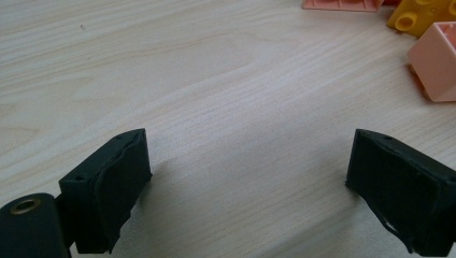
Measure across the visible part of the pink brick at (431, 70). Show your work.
Actual size: about 3.5 cm
Endpoints: (431, 25), (431, 100)
Apparent size = 100 - 25 = 75 px
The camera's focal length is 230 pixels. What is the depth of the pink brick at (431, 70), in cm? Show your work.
Depth = focal length * actual size / apparent size = 230 * 3.5 / 75 = 10.7 cm
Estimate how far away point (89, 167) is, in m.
0.065
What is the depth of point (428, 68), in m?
0.112
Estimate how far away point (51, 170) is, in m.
0.105
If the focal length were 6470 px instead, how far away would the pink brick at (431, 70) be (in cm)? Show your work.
Depth = focal length * actual size / apparent size = 6470 * 3.5 / 75 = 301.9 cm
